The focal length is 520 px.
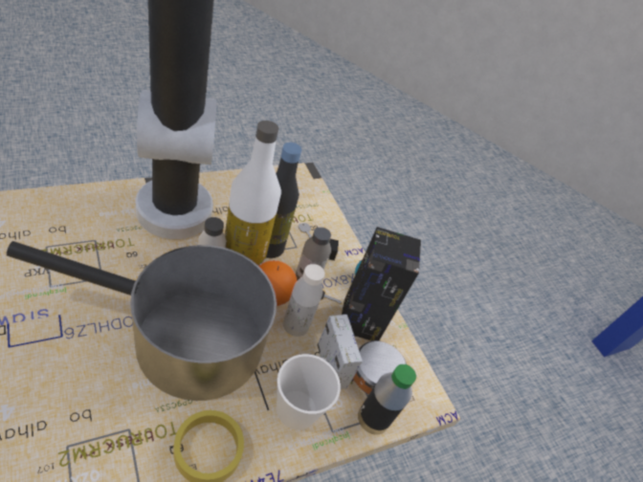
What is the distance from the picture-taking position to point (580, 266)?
2505 mm

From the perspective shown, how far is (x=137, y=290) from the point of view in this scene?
0.72 metres

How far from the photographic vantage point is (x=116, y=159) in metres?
2.27

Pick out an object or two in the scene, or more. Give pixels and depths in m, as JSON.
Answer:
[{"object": "cup", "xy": [305, 390], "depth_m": 0.780}, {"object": "bottle", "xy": [304, 301], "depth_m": 0.784}]

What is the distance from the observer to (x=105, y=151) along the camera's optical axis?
2284 mm

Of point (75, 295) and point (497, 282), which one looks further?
point (497, 282)

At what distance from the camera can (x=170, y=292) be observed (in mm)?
830

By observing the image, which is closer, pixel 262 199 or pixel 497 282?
pixel 262 199

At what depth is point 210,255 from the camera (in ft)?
2.63

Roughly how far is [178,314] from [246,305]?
10.9 centimetres

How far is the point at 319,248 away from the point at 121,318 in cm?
33.1

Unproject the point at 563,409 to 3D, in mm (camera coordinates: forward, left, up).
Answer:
(1932, -878, -615)

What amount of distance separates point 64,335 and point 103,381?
98 millimetres

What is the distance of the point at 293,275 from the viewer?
857mm

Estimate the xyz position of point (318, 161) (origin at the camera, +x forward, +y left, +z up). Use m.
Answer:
(2.587, 0.018, 0.396)

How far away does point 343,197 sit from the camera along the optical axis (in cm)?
244.5

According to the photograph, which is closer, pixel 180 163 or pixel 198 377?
pixel 198 377

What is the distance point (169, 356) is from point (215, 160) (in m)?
1.86
